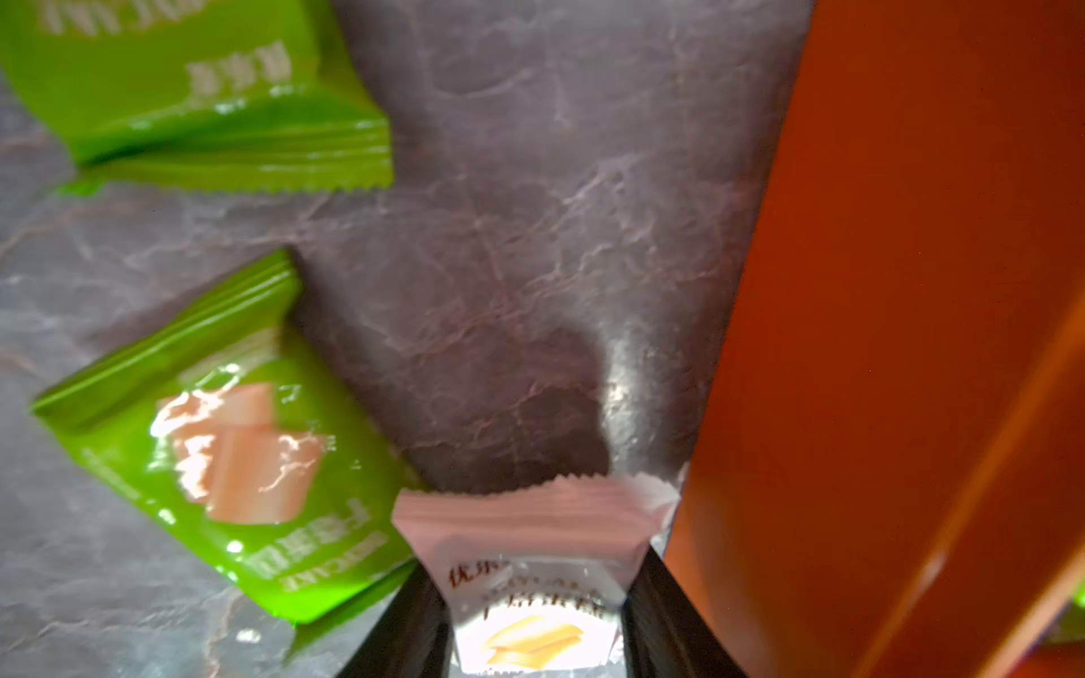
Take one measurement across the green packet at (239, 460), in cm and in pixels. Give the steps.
Actual size: about 7.0 cm
Endpoints: (159, 331), (331, 609)
Size in pixels = sqrt((331 - 159)^2 + (609 - 331)^2) = 327 px
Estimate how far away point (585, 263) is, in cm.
8.3
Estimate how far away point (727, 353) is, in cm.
8.9
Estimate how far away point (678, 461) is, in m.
0.104
